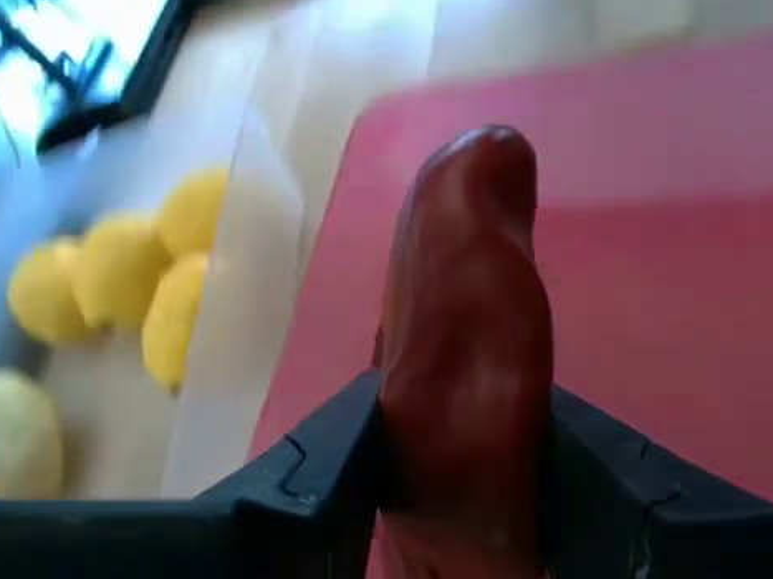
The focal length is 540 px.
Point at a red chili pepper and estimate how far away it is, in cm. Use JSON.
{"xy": [462, 359], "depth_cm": 8.3}
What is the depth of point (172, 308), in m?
0.238
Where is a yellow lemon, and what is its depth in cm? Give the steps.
Location: (124, 258)
Endpoints: (92, 325), (141, 218)
Span in the image = √((141 - 92)² + (325 - 218)²) = 118 px
Physical span ≈ 6.2 cm
Distance = focal length · physical span / span in the image = 540 · 6.2 / 118 = 28.4 cm
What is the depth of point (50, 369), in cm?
31.2
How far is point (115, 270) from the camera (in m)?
0.276
